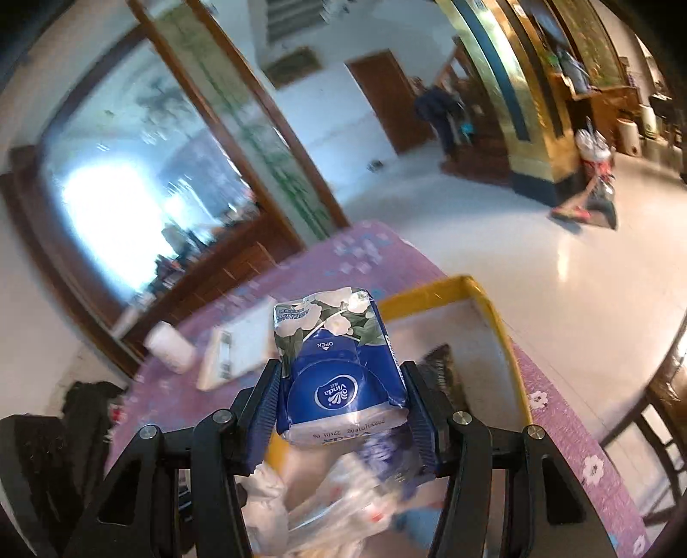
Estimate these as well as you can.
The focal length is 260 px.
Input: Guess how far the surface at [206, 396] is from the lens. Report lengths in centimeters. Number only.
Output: 42.9
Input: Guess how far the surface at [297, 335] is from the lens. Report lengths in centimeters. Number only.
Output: 12.0
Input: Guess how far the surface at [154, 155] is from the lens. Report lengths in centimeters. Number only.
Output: 225.6
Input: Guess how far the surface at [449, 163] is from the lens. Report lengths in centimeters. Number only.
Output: 268.1
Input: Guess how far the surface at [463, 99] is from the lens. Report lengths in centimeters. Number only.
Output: 234.8
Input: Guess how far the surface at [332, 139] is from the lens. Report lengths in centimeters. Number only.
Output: 386.9
